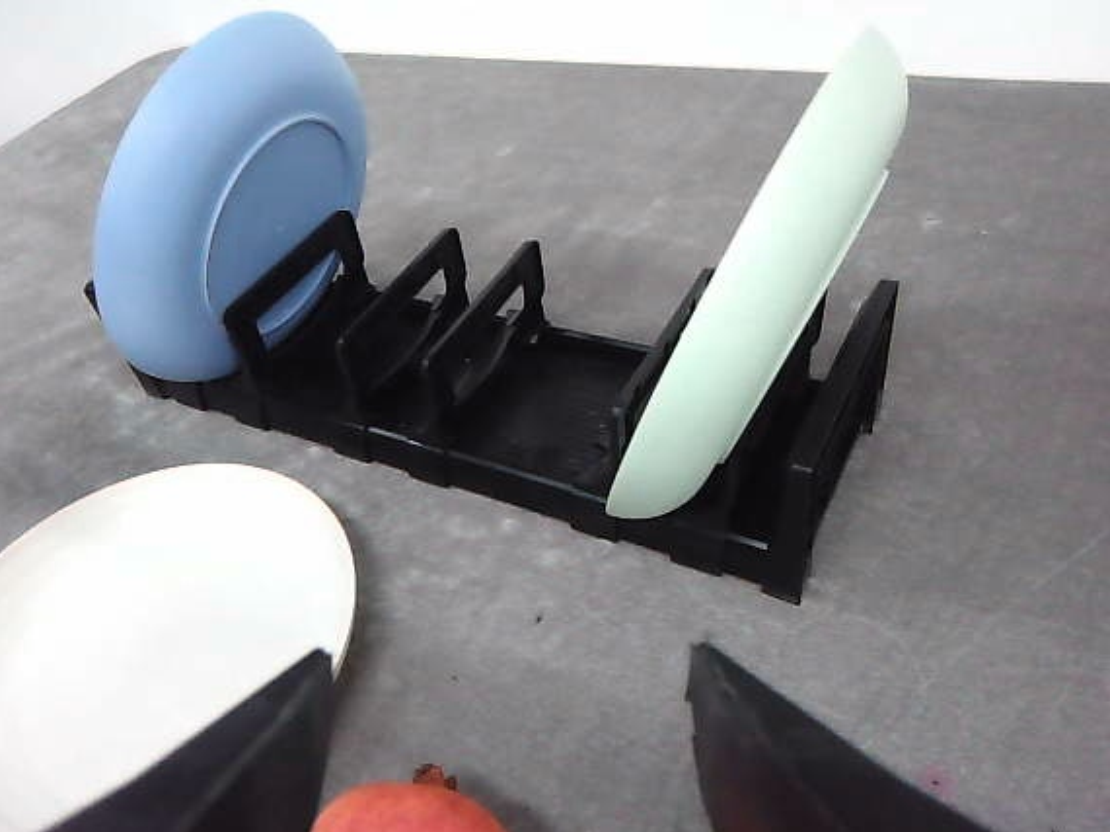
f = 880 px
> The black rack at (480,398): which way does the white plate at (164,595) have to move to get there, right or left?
right
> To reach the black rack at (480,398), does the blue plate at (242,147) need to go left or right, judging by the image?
right
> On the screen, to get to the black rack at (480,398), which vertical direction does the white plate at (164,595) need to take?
up
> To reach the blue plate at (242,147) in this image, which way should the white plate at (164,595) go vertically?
up
